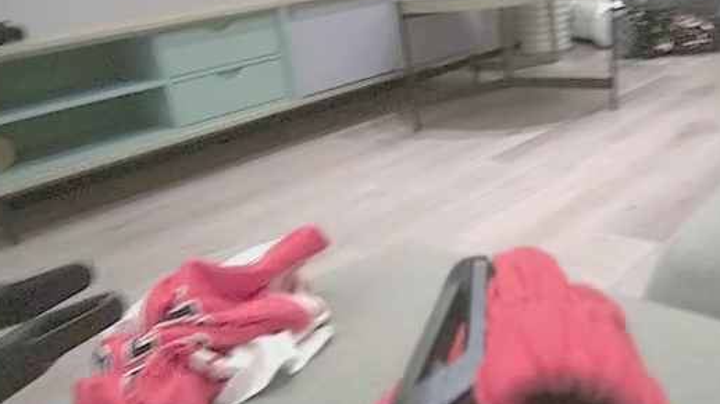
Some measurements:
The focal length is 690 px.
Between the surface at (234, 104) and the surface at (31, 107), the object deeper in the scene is the surface at (234, 104).
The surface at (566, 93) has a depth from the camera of 2.68 meters.
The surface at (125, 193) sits 2.36 meters from the camera.
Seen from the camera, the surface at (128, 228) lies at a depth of 2.03 meters.
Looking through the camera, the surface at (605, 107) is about 2.39 meters away.
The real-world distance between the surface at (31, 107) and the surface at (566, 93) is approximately 1.83 meters.
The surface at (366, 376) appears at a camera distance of 0.45 meters.
